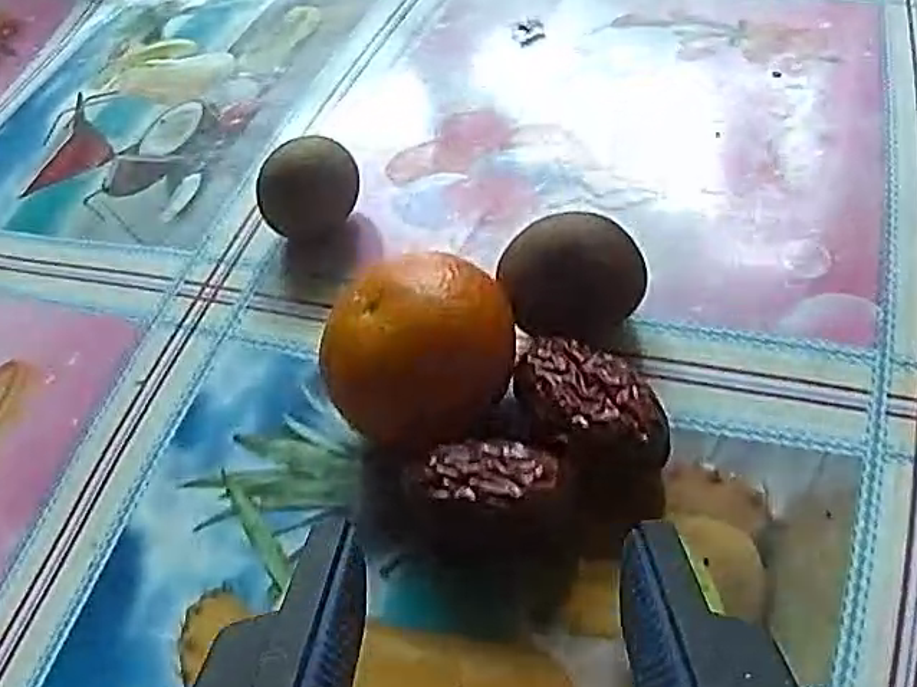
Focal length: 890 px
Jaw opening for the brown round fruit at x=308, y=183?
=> 2.3 cm.
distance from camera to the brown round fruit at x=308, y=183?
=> 18.4 cm.
